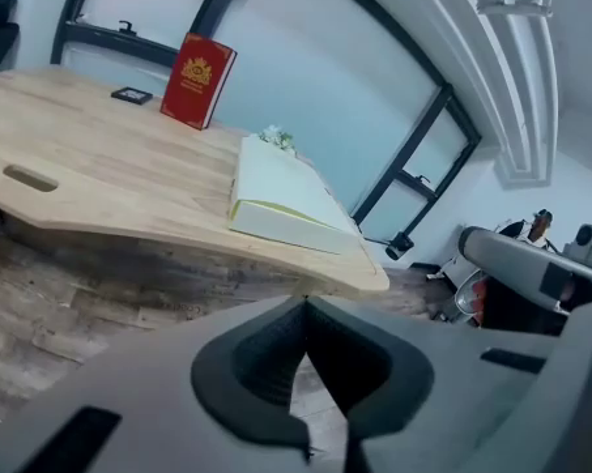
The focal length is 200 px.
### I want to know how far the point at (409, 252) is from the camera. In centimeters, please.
216.9 cm

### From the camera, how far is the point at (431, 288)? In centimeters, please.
225.8 cm

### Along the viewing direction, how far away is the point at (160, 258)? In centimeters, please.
96.0 cm

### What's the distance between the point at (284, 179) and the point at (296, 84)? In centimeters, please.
99.6 cm

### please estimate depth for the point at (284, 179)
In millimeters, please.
388 mm

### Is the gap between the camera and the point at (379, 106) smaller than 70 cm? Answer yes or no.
no

